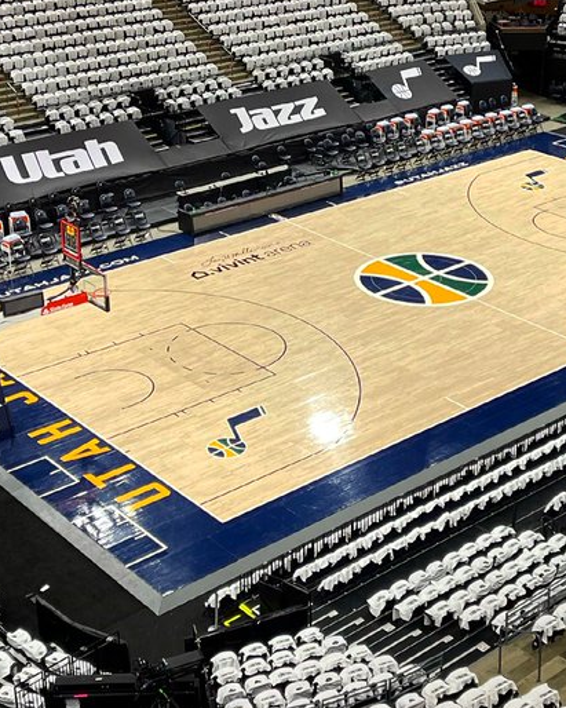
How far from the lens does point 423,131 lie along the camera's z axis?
3358cm

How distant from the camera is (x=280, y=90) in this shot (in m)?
33.9

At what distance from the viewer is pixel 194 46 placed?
3465 centimetres

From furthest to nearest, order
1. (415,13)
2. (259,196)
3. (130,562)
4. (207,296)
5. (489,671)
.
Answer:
(415,13), (259,196), (207,296), (130,562), (489,671)

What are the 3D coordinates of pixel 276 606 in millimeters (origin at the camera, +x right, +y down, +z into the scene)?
(-75, 3144, 15962)

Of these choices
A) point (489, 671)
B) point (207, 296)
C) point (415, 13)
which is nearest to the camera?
point (489, 671)

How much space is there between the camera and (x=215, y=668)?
1411 centimetres

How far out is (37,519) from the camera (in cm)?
1879

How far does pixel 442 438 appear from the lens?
67.2ft

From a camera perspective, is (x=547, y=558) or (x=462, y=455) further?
(x=462, y=455)

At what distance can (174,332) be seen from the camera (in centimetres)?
2411

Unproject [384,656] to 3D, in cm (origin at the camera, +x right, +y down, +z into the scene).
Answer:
(113, 333, 1406)

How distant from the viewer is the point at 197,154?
1239 inches

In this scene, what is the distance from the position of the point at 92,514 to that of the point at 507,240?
42.7 feet

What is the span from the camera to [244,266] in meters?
27.0

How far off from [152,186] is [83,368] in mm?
8840

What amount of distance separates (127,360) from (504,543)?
9.19m

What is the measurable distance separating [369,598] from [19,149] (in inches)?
685

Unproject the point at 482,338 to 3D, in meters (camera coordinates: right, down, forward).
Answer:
(3.77, -0.30, 23.73)

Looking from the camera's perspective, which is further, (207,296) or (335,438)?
(207,296)

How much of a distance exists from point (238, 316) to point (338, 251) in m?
3.97

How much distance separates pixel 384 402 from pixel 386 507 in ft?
11.3

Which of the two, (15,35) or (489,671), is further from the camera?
(15,35)
